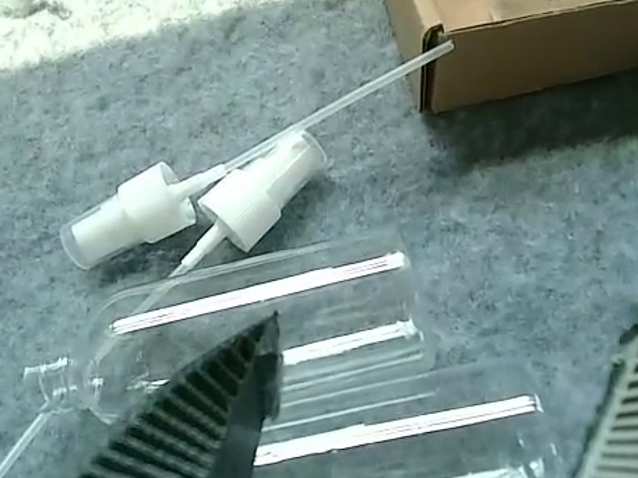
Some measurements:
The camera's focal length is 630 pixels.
Distance (the surface at 39,350, the box at pixel 478,46): 16.7 cm.
Distance (the surface at 249,11, the surface at 542,447): 18.9 cm.
Distance (the surface at 36,407, the surface at 436,174): 14.9 cm.
Distance (the surface at 62,52, the surface at 226,470): 21.2 cm.
the box at pixel 478,46 camera range: 19.1 cm.
